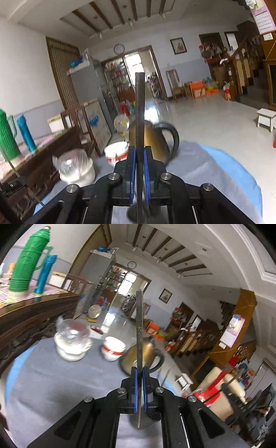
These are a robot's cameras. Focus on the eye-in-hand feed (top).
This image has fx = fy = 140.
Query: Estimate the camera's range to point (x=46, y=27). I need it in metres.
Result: 1.87 metres.
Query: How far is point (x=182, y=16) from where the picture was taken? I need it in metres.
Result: 3.65 metres.
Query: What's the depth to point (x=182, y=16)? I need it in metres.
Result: 3.76 metres.
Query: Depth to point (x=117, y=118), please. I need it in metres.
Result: 2.71 metres.
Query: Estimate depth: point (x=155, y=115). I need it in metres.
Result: 3.44 metres.
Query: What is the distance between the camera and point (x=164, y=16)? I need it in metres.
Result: 2.59 metres.
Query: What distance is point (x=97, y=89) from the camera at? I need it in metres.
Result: 2.87 metres.
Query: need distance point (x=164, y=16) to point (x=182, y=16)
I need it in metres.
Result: 1.91 metres.
